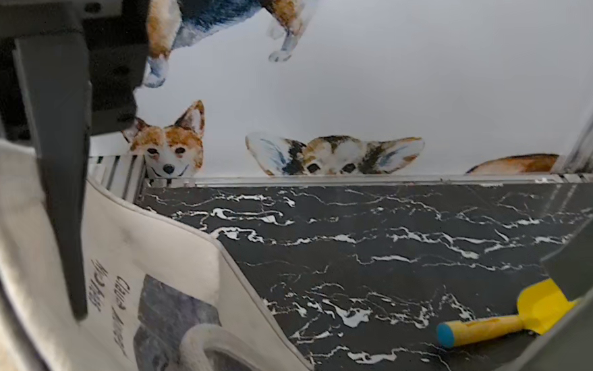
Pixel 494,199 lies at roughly 29 in from the camera.
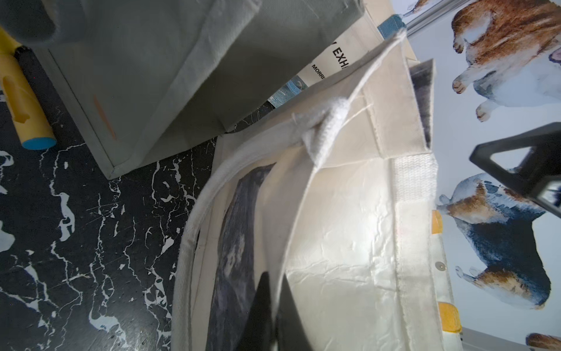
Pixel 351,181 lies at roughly 9 in from the camera.
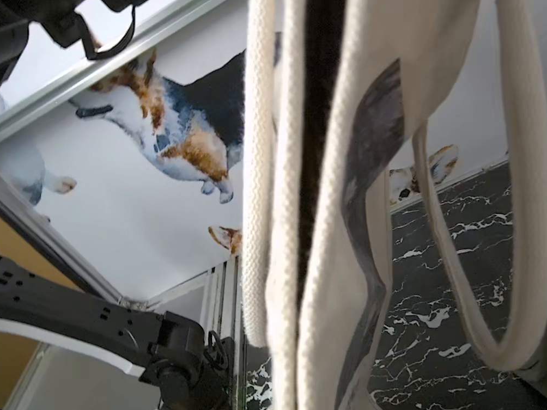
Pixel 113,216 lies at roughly 29 in from the camera.
